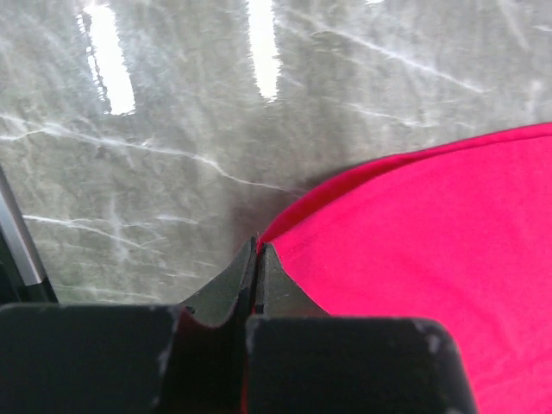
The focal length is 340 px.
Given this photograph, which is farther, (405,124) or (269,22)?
(405,124)

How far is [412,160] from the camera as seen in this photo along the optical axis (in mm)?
243

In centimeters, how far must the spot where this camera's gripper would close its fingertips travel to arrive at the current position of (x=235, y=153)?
8.9

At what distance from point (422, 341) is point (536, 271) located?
0.342m

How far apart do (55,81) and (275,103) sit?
0.123 metres

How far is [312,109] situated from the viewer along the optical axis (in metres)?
0.216

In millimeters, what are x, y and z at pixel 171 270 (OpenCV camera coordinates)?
(-73, 43, 239)

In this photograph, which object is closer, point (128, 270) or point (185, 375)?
point (185, 375)

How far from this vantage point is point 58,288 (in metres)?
0.227

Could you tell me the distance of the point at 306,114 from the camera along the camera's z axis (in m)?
0.217

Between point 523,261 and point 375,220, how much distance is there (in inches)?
5.90

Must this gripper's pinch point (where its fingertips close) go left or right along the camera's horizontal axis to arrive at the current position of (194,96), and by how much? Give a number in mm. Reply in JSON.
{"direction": "left", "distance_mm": 42}

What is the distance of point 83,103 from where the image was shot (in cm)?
18.9

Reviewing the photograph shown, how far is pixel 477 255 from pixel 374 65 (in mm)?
177

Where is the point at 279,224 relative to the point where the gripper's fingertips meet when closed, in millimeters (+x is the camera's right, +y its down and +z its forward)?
(9, -7, 86)

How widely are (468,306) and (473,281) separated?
0.024 metres

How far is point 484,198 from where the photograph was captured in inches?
10.22

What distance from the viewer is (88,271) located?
227 millimetres

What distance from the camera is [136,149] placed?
8.03 inches

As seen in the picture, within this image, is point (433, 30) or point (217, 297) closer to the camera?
point (217, 297)

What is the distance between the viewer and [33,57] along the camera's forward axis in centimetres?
17.6

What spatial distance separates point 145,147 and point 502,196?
0.868 feet

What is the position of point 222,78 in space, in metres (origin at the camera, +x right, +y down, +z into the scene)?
(-0.031, -0.077, 0.199)

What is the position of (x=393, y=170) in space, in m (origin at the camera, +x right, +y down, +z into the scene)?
(0.084, -0.028, 0.238)

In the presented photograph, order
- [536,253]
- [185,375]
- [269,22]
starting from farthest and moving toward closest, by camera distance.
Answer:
1. [536,253]
2. [269,22]
3. [185,375]

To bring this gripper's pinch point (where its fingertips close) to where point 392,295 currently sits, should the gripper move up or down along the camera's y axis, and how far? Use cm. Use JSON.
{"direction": "down", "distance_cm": 5.2}

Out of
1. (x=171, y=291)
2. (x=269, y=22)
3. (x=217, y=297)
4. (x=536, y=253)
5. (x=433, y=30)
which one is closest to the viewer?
(x=217, y=297)
